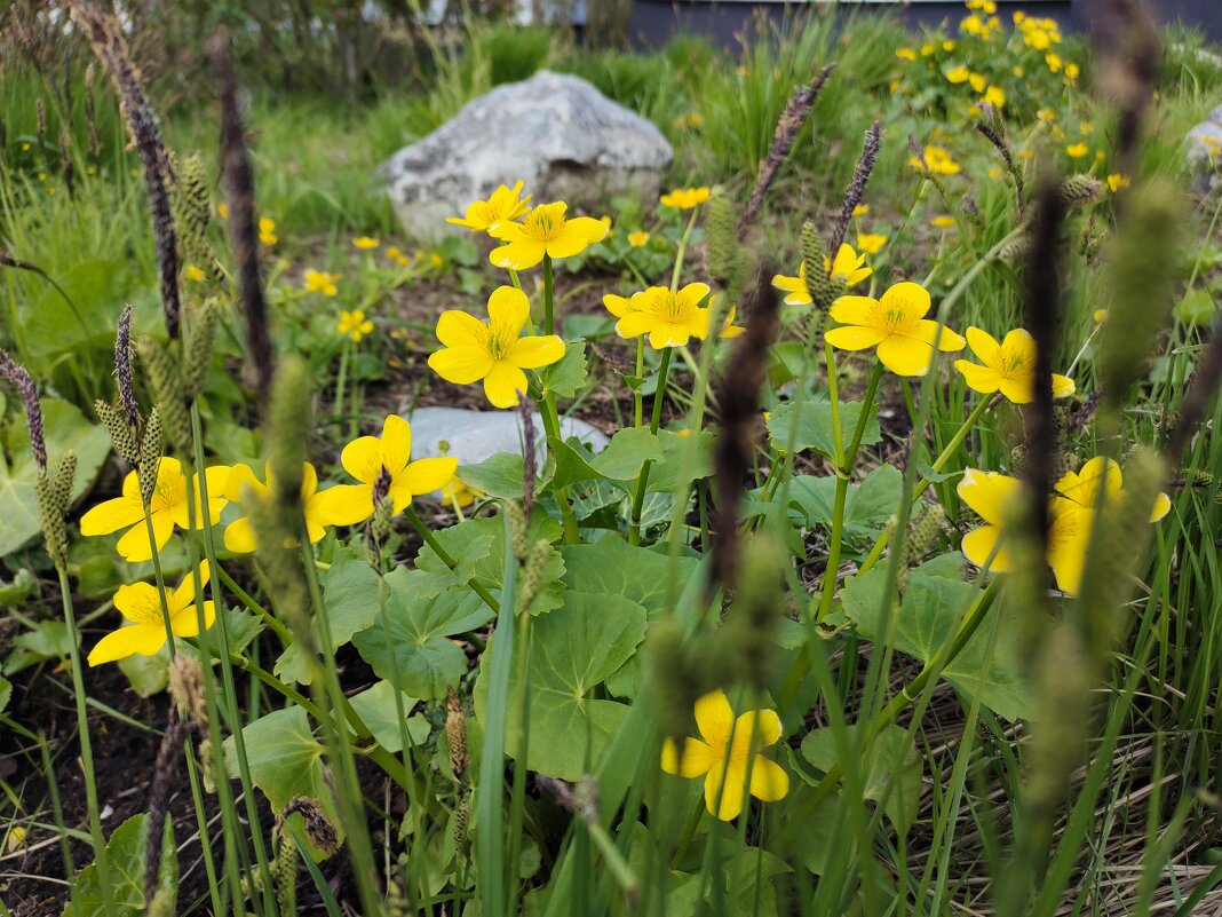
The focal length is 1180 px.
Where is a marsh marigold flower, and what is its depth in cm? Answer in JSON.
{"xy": [158, 508], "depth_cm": 31.0}
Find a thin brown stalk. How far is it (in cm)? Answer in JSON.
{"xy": [784, 142], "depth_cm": 30.3}
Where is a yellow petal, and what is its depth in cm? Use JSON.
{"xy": [128, 643], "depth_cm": 30.4}
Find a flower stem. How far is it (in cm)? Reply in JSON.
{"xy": [843, 496], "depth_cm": 33.9}
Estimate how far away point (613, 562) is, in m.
0.369
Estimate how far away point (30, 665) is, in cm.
49.1
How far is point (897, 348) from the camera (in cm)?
31.8
